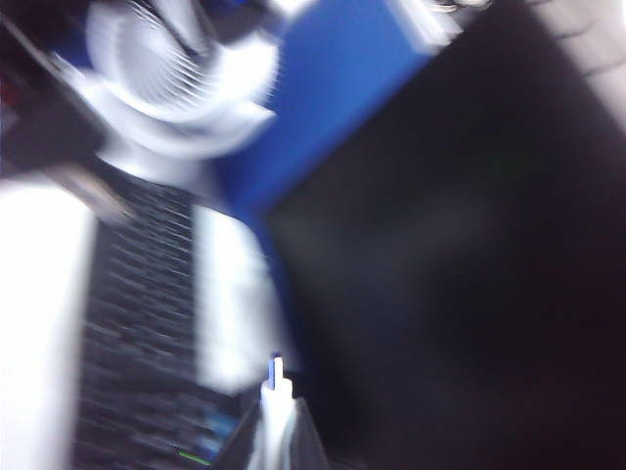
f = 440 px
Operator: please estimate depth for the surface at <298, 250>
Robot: Its depth is about 51.1 cm.
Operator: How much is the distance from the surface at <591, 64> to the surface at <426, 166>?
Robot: Looks like 15.0 cm.
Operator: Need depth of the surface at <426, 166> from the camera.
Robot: 42.3 cm from the camera.
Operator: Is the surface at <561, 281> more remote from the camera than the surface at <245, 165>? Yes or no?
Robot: No.
